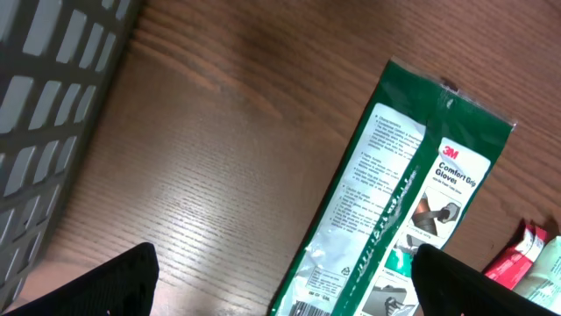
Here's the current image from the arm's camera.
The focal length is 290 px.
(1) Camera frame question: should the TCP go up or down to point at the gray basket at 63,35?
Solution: Up.
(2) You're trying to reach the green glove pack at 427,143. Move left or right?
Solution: Right.
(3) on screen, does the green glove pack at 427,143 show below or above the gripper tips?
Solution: Above.
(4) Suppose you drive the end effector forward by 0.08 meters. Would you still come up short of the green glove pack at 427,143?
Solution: Yep.
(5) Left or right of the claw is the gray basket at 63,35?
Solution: Left.
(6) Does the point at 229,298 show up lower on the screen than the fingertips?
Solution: Yep.
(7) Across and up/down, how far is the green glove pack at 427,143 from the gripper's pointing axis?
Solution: 0.130 meters right and 0.027 meters down.
